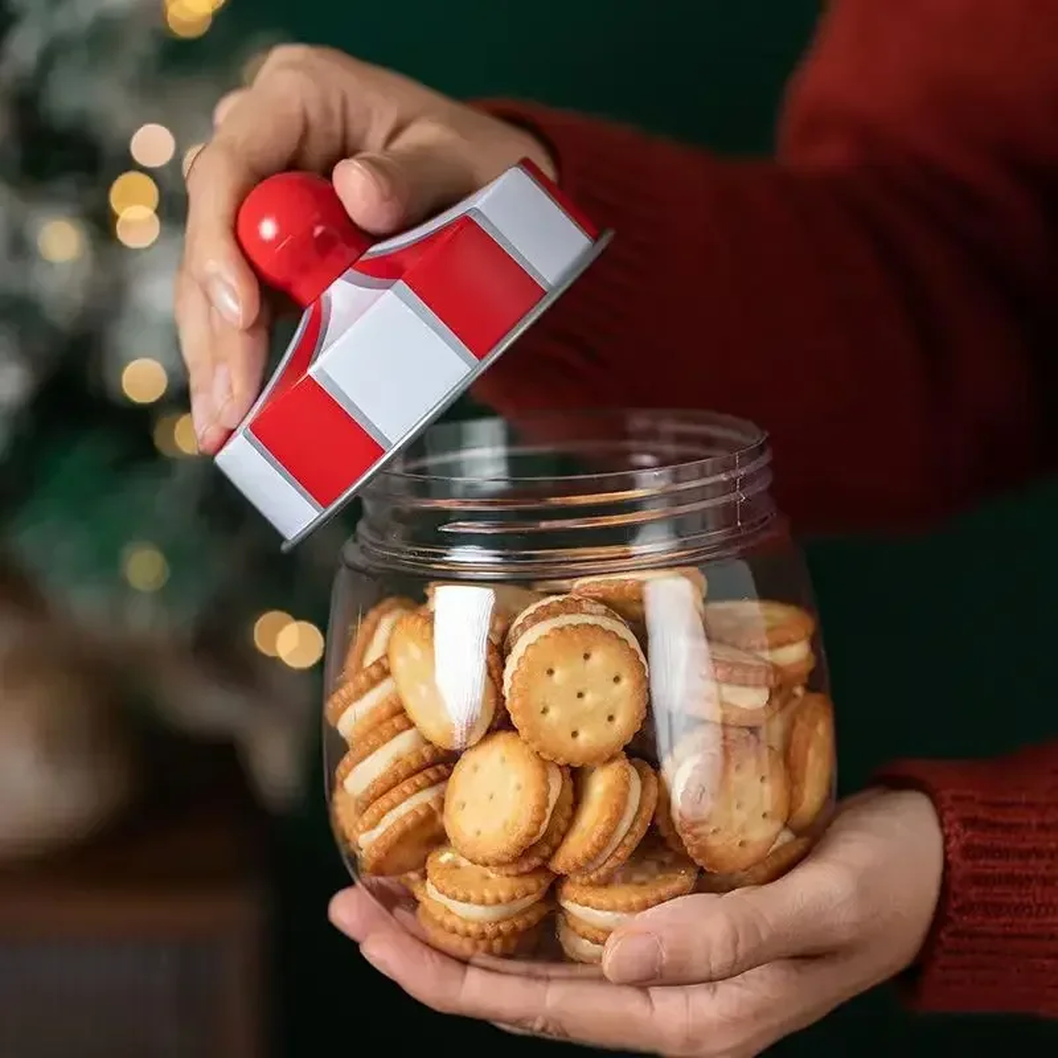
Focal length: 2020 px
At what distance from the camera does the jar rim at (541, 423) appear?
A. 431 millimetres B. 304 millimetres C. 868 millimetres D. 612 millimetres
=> D
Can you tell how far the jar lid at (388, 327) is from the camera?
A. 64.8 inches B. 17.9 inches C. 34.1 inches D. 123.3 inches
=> B
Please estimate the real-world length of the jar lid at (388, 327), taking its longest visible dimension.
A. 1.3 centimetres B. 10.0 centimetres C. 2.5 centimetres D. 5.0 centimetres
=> B
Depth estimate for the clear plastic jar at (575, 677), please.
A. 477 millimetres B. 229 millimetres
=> A
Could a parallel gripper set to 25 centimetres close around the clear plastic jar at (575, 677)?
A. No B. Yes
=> B
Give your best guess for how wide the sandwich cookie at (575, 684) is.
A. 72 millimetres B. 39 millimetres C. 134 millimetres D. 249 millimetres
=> B
